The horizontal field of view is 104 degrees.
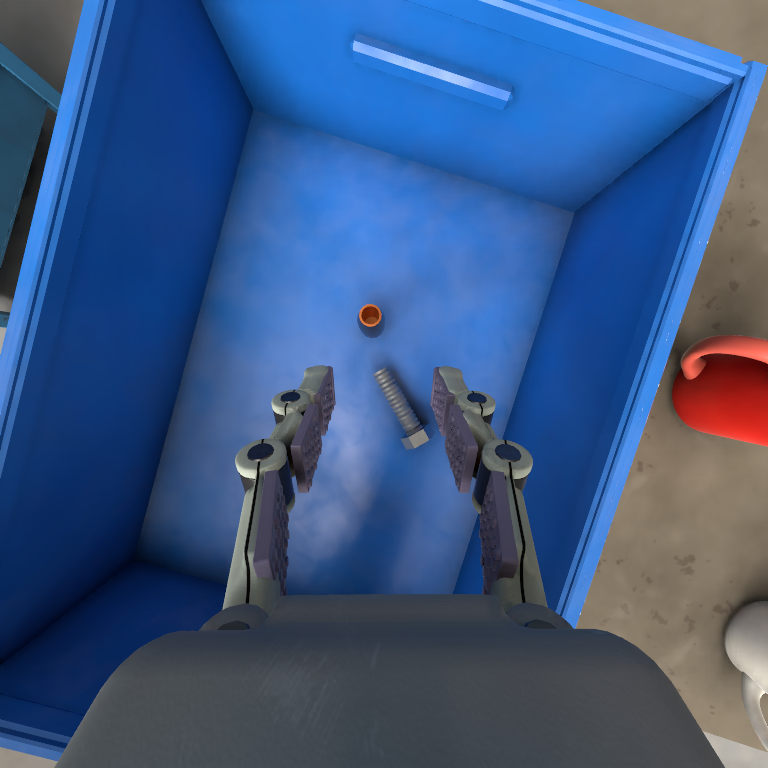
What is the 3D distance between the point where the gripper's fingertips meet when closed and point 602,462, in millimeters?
118

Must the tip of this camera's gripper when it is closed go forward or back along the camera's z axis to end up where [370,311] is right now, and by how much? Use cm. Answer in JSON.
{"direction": "forward", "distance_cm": 9.2}

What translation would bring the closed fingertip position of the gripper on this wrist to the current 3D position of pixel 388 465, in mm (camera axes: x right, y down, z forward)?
(4, 65, 134)

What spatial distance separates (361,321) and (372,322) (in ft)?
0.15

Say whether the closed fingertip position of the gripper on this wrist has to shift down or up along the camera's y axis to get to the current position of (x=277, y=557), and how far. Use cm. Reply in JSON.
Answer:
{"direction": "down", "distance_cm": 3.3}

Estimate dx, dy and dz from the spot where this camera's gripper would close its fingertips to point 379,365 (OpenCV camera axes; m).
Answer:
(-0.004, -0.026, 0.129)

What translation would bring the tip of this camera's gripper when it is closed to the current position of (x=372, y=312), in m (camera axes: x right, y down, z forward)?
(-0.009, -0.065, 0.097)

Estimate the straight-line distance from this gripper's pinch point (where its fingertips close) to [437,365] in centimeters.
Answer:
14.1

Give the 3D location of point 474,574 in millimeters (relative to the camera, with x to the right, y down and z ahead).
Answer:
(76, 159, 251)

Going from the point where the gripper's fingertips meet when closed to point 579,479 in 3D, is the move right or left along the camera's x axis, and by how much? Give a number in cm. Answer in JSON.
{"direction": "right", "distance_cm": 11.0}

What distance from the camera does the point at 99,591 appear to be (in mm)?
236

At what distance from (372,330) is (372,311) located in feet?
0.06

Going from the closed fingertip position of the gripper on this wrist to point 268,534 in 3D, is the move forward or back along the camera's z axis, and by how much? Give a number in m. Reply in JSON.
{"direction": "back", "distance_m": 0.069}

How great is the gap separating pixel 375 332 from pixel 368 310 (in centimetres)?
1.7

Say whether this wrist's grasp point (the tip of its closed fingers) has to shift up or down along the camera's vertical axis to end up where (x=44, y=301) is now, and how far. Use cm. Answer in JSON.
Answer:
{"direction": "up", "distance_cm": 4.9}

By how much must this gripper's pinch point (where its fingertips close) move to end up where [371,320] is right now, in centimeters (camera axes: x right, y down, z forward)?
(-1.0, -6.3, 11.7)

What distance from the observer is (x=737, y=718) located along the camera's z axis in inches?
11.70

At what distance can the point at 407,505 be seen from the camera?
27.6cm

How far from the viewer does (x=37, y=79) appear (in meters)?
0.94

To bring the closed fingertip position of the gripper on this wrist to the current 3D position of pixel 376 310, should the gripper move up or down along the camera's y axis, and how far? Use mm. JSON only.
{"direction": "up", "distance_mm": 63}
